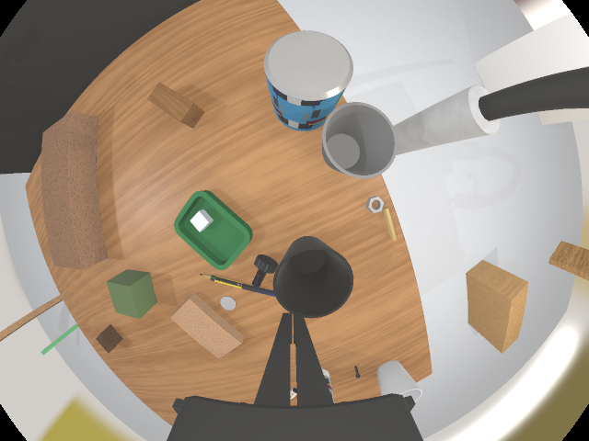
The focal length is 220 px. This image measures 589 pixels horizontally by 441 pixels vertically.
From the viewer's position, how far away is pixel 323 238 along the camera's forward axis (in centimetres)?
27.6

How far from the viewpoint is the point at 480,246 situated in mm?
1203

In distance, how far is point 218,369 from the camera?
0.32m

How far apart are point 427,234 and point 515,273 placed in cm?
139.9

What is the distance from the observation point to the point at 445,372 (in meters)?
1.43

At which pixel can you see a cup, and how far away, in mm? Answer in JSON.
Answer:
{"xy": [312, 278], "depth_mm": 266}

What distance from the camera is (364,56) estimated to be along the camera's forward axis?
0.99 metres

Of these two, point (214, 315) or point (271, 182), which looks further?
point (214, 315)

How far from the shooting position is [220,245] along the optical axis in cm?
27.3

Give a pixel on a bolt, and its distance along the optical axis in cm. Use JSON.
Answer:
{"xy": [263, 267], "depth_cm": 25.1}

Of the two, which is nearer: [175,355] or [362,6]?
[175,355]

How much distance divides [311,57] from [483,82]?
1943mm

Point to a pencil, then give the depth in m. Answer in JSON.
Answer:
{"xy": [239, 285], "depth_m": 0.277}

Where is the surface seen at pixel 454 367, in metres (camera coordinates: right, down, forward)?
(1.662, 1.538, 1.430)

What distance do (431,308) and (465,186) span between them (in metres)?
0.90

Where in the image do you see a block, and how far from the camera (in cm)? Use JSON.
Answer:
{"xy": [202, 220], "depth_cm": 24.9}

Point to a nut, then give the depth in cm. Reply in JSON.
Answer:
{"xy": [377, 208], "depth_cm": 26.4}

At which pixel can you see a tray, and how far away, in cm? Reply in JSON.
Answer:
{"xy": [216, 232], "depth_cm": 27.0}

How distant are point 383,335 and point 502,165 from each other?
179.6 centimetres

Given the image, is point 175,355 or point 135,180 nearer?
point 135,180

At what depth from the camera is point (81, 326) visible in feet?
1.02

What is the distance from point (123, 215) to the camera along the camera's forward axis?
267 millimetres

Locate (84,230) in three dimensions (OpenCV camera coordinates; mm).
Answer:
(-333, 15, 226)
